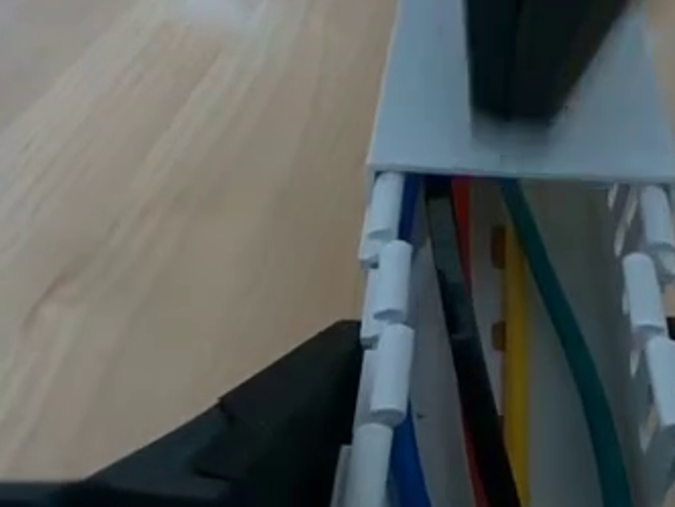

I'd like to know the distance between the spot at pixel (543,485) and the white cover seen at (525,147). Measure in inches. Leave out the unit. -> 2.3
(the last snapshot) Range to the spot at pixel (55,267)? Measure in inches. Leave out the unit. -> 6.3
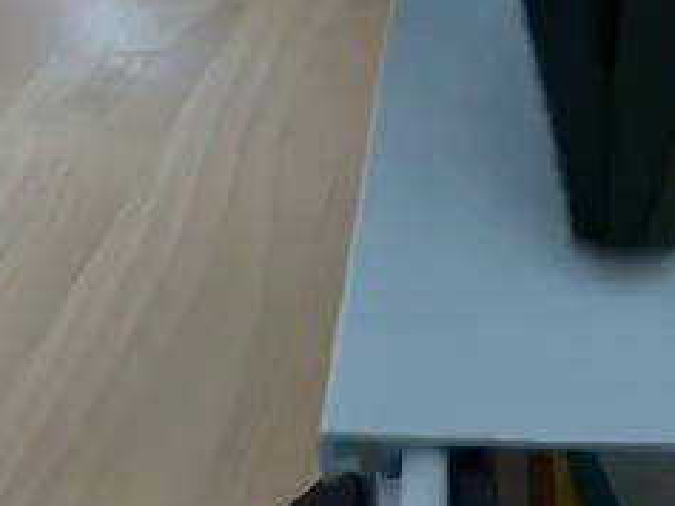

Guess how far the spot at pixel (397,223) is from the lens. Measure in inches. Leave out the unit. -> 4.5
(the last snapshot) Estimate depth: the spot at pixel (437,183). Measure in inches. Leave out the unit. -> 4.7
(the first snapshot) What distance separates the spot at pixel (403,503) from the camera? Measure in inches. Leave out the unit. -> 3.9
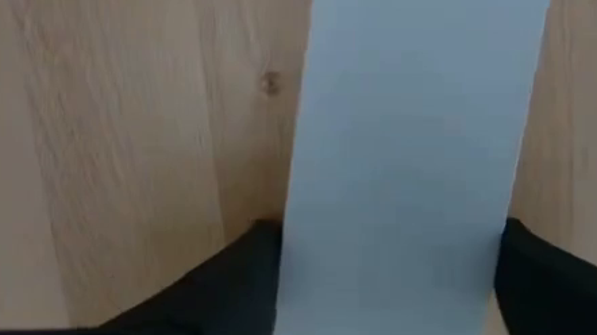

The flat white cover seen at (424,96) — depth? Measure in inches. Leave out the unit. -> 3.4
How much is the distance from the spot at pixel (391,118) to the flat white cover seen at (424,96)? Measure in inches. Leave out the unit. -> 0.3
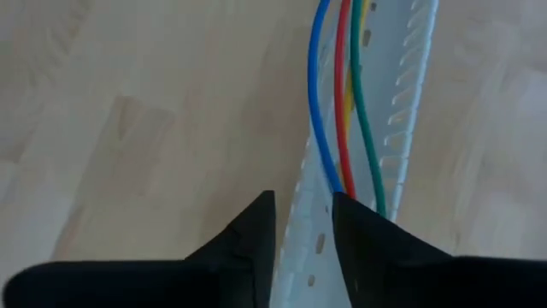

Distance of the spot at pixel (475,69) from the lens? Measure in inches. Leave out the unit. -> 8.5
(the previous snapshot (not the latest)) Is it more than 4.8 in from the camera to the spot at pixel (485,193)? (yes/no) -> no
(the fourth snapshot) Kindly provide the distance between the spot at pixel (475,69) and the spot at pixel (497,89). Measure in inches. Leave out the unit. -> 0.9
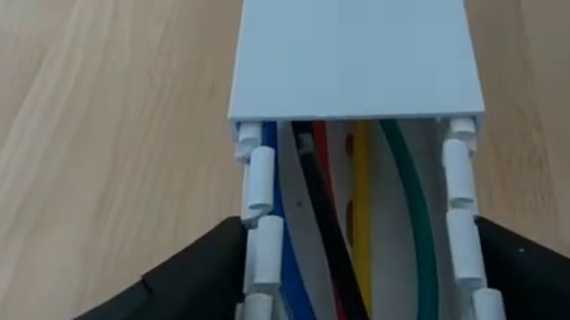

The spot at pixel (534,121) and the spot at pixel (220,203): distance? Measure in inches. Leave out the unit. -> 3.8
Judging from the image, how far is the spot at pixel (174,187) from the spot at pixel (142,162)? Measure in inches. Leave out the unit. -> 0.6
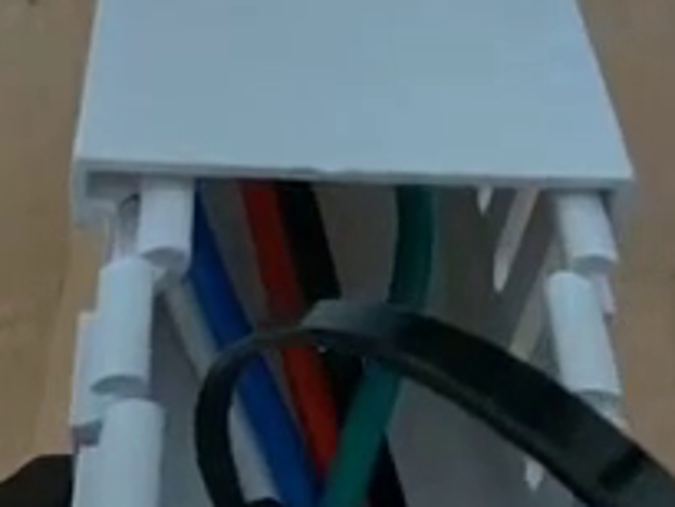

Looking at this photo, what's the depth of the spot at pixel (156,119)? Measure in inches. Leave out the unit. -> 3.6
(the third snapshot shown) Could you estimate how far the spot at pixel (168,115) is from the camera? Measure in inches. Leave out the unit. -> 3.7
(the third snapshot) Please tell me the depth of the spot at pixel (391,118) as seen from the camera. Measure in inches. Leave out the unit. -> 3.5
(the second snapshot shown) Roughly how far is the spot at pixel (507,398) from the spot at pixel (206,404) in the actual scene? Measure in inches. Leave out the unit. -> 3.0
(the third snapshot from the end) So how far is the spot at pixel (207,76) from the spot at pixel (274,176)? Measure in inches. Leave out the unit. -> 3.4
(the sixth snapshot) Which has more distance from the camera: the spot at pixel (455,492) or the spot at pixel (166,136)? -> spot at pixel (455,492)
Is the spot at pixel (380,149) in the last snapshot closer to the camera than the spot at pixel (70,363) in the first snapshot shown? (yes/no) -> yes
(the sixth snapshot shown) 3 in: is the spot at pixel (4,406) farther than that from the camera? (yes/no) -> yes
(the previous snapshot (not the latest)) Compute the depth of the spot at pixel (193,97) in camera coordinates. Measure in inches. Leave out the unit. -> 6.4
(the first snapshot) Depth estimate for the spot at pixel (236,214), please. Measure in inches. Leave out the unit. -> 6.5
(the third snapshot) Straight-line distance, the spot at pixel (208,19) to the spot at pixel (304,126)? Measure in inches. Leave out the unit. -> 1.1
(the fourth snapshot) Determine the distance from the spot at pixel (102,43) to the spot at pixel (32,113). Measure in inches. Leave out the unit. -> 2.7
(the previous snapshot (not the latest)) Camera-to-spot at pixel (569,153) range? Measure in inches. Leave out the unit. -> 5.2
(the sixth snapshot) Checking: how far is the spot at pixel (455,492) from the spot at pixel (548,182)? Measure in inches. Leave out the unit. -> 1.7
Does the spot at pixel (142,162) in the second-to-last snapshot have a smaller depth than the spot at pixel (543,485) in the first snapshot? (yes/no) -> no
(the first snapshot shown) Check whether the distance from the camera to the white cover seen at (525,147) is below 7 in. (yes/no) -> yes
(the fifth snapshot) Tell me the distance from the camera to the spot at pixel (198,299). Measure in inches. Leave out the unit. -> 2.9
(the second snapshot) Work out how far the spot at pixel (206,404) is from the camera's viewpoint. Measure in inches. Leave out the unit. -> 6.2
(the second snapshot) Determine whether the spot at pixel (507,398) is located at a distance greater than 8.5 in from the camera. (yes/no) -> no
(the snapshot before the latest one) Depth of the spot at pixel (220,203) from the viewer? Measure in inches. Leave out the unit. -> 5.6
